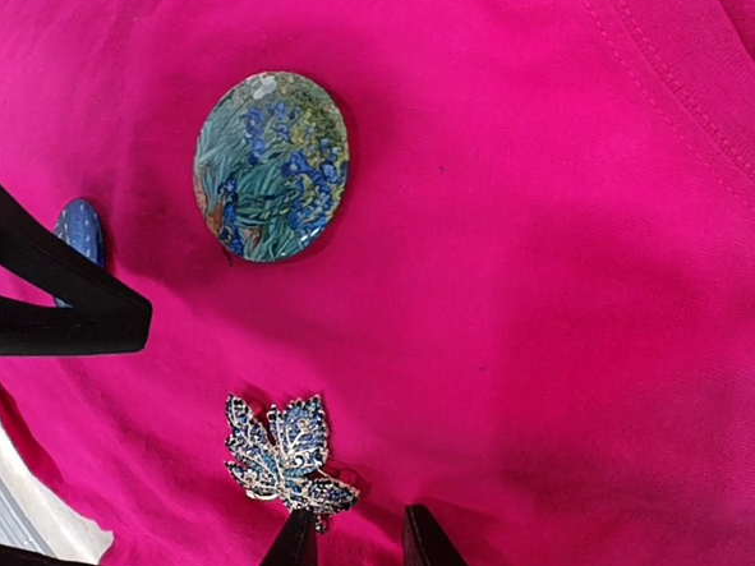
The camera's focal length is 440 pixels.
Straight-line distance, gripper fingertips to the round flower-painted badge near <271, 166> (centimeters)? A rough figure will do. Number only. 8
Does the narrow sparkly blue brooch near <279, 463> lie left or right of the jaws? left
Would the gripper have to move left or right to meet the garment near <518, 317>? right
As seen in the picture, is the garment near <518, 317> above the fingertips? yes
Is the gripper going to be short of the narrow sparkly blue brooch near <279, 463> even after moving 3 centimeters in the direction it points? no
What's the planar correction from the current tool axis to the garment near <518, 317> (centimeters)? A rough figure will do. right: 3, up: 5
